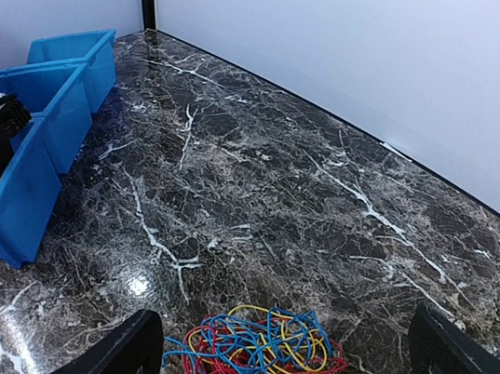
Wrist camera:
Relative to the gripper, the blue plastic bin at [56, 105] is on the left.
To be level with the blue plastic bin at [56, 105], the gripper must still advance 277 mm.
